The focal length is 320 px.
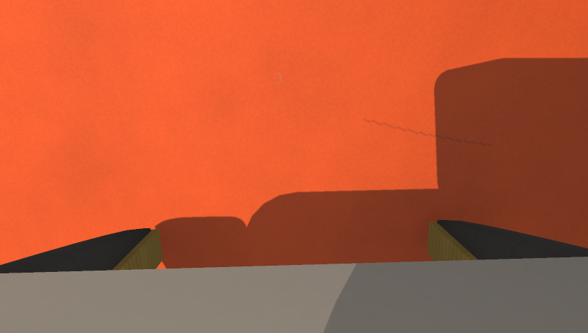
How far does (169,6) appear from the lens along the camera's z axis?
94mm

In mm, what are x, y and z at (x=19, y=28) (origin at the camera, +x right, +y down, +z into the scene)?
(-82, -41, 96)

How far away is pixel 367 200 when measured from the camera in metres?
0.107

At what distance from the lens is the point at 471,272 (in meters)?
0.035

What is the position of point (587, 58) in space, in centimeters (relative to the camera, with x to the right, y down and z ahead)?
(8.7, -3.2, 9.6)

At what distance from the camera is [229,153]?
10.4cm

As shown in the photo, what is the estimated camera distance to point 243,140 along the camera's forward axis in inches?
4.06

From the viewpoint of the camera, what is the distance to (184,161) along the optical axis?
0.105 meters

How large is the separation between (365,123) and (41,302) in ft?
0.290

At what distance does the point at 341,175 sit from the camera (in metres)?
0.105

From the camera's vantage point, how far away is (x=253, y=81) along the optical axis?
9.9cm

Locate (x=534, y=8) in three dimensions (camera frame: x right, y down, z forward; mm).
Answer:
(69, -45, 93)

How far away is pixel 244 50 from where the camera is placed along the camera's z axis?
9.7 cm
